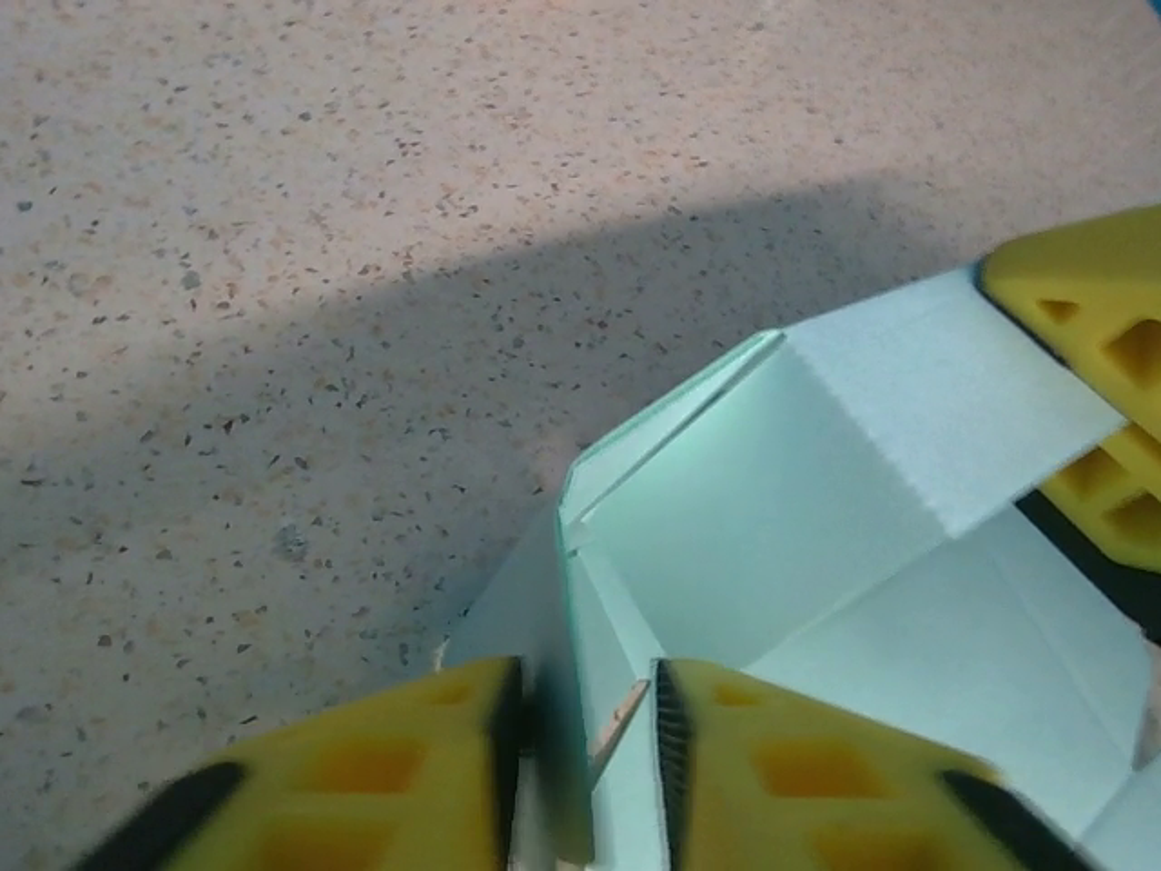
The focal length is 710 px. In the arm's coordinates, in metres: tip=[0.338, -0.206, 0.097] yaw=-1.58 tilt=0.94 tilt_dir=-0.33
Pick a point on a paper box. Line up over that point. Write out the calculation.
Paper box: pixel (804, 525)
Going straight down, the gripper lands at: (445, 708)
Error right in the image ≈ 0.034 m
Error up in the image ≈ 0.025 m
Image right, in the arm's axes = (cos(yaw), sin(yaw)) = (cos(-1.58), sin(-1.58)) = (-0.009, -1.000)
Image up, in the arm's axes = (-sin(yaw), cos(yaw)) = (1.000, -0.009)
Move = error right × image right + error up × image up = 0.034 × (-0.009, -1.000) + 0.025 × (1.000, -0.009) = (0.025, -0.034) m
Target = tip + move = (0.338, -0.206) + (0.025, -0.034) = (0.363, -0.240) m
Length of the move = √(0.025² + (-0.034)²) = 0.042 m
Lined up before moving (within 0.02 m)? 0.042 ≥ 0.02, so no
